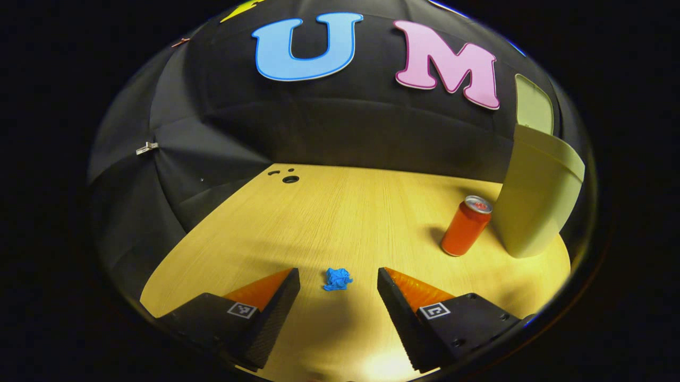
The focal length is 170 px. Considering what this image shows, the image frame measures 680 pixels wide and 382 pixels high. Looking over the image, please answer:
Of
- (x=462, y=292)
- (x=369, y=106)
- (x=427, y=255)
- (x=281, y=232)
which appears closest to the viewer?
(x=462, y=292)

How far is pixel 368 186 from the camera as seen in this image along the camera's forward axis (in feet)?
1.68

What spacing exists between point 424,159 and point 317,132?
1.208 ft

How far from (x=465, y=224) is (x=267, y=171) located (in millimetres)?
649

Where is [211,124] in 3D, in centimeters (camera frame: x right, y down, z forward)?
(-51.2, -31.2, 45.8)

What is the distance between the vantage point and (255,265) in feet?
0.80

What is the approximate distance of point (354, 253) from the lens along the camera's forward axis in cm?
28.2

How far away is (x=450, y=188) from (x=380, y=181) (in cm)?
25.1

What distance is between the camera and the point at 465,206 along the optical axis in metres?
0.23

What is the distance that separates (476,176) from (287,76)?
2.487ft

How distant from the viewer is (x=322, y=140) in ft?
1.76

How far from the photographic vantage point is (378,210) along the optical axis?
400 mm

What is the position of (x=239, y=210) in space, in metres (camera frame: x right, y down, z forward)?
(-0.266, 0.045, 0.384)

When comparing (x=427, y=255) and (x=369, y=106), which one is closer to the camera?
(x=427, y=255)

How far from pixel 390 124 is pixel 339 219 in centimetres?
34.3

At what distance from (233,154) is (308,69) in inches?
18.16

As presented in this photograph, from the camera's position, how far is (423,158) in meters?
0.53

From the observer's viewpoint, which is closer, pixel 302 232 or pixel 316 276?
pixel 316 276

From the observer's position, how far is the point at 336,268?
25.2 cm

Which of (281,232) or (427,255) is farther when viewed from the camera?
(281,232)

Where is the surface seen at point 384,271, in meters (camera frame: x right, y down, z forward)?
(0.037, 0.079, 0.140)

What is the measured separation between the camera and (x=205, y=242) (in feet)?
0.87

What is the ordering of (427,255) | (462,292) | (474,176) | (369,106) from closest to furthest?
(462,292), (427,255), (369,106), (474,176)
